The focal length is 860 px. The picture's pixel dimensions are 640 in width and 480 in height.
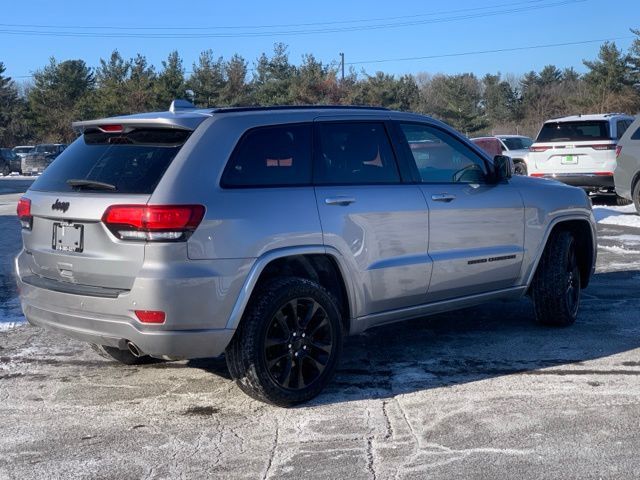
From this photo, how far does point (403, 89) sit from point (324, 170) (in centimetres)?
4664

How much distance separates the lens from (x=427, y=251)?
20.0 ft

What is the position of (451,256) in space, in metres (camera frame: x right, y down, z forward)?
(0.95, 0.12, 6.23)

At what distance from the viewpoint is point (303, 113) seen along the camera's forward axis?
227 inches

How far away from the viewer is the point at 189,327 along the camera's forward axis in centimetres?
489

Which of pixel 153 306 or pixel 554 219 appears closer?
pixel 153 306

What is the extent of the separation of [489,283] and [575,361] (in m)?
0.88

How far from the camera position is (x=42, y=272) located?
215 inches

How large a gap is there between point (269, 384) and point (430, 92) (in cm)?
6052

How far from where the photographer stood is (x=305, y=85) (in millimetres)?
43938

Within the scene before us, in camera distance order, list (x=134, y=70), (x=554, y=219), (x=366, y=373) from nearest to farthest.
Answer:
1. (x=366, y=373)
2. (x=554, y=219)
3. (x=134, y=70)

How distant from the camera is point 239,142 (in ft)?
17.4

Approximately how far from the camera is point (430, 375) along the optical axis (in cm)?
595

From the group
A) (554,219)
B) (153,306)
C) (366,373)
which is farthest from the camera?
(554,219)

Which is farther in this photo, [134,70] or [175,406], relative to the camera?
[134,70]

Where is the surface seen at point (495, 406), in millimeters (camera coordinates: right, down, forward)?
(1078, 1022, 5281)

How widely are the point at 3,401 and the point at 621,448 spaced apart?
12.4 feet

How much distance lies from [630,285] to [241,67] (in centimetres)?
3904

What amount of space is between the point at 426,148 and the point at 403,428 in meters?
2.38

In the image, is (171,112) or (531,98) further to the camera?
(531,98)

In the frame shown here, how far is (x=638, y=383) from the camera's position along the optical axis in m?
5.71

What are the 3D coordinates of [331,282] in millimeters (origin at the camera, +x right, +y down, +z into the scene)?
(77, 284, 5746)

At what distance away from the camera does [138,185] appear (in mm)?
5000
